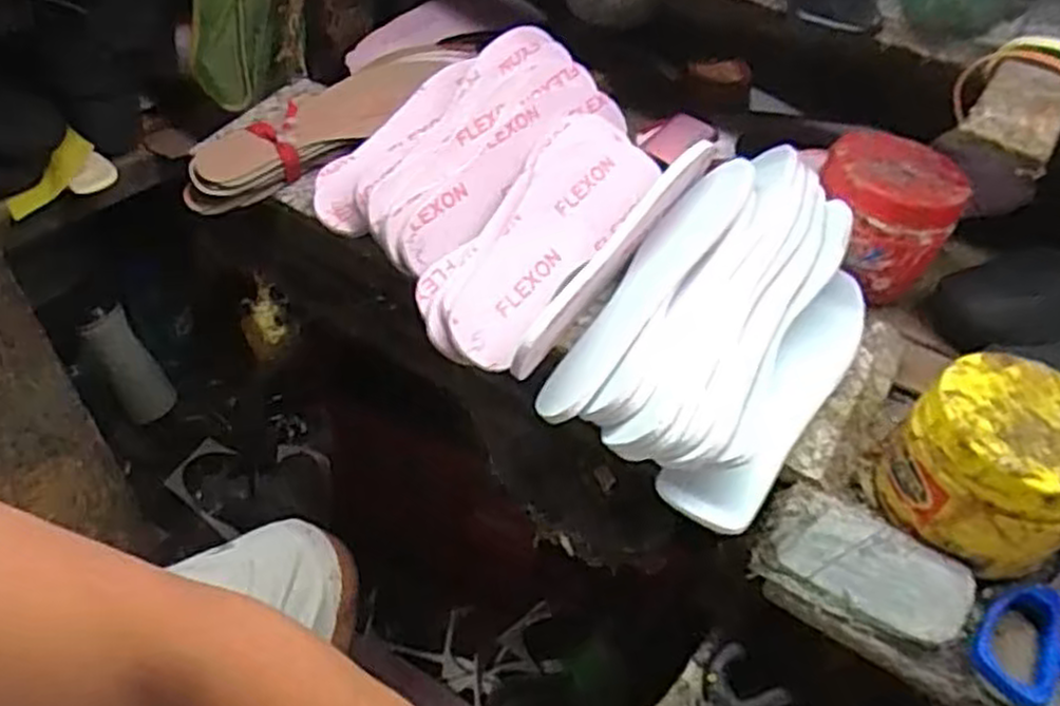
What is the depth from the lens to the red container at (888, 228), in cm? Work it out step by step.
Edges: (879, 131), (879, 306)
Real size parallel to the image plane ~ 13.1 cm
Size in pixels = 306 - 131 = 175 px
Focal length ~ 800 px
Depth = focal length * real size / size in pixels = 800 * 13.1 / 175 = 59.9 cm
